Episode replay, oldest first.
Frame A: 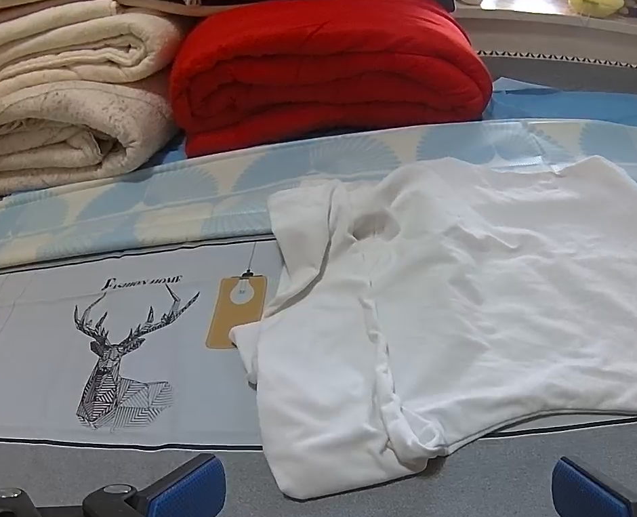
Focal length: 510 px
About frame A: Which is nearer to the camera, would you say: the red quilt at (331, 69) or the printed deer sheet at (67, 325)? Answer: Looking at the red quilt at (331, 69) and the printed deer sheet at (67, 325), what sits nearer the lens is the printed deer sheet.
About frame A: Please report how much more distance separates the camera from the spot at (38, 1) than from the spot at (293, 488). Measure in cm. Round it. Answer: Compared with the spot at (293, 488), the spot at (38, 1) is farther from the lens by 45 cm.
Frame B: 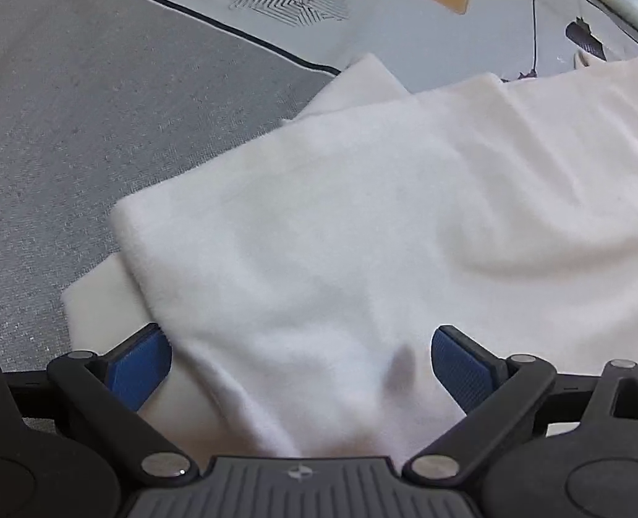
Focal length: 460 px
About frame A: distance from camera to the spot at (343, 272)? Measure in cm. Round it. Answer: From where the picture was taken, the spot at (343, 272) is about 63 cm away.
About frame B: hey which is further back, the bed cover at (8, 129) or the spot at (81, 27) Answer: When the bed cover at (8, 129) and the spot at (81, 27) are compared by camera distance, the farther is the spot at (81, 27).
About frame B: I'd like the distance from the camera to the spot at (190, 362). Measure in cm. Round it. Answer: The range from the camera to the spot at (190, 362) is 14 cm.
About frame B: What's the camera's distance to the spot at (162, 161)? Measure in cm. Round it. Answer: The spot at (162, 161) is at a depth of 21 cm.
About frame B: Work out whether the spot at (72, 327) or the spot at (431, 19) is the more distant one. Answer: Of the two, the spot at (72, 327) and the spot at (431, 19), the farther is the spot at (431, 19).
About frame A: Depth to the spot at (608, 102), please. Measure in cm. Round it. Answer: The distance from the camera to the spot at (608, 102) is 99 cm.
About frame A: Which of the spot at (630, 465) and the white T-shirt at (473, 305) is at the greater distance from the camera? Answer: Depth comparison of the spot at (630, 465) and the white T-shirt at (473, 305): the farther is the white T-shirt at (473, 305).
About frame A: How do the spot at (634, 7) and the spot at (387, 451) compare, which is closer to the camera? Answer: Between the spot at (634, 7) and the spot at (387, 451), the one closer to the camera is the spot at (387, 451).
